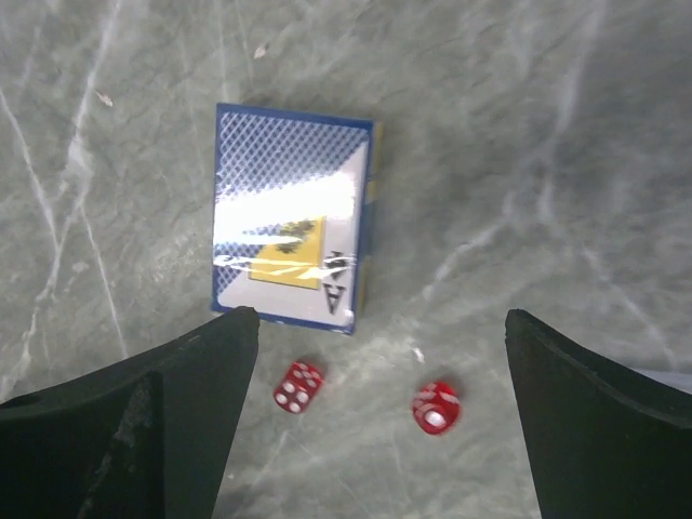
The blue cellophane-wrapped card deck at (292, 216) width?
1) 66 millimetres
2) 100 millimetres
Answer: 1) 66 millimetres
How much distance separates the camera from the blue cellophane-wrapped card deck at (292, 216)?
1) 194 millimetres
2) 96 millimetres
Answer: 1) 194 millimetres
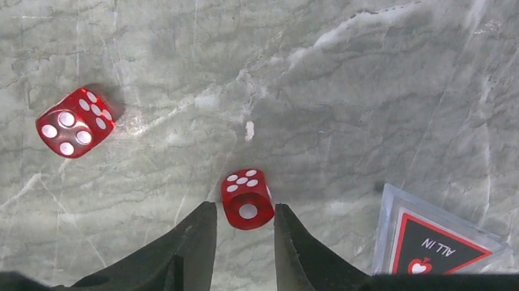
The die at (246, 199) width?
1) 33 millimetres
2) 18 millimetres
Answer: 2) 18 millimetres
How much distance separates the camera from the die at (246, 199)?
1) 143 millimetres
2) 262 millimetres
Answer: 1) 143 millimetres
